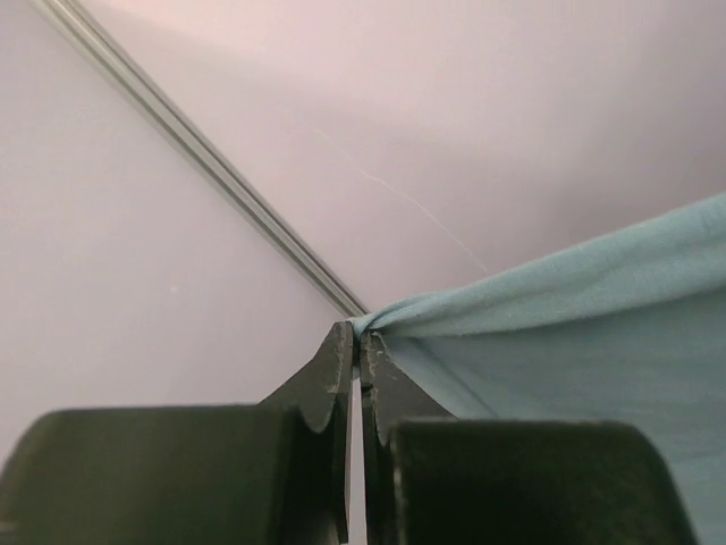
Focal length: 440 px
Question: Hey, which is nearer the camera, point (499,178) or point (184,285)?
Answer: Point (184,285).

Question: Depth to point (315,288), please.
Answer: 737 mm.

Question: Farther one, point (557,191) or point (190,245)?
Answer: Point (557,191).

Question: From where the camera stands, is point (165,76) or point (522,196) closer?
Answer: Point (165,76).

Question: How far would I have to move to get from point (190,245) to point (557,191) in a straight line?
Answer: 519 mm.

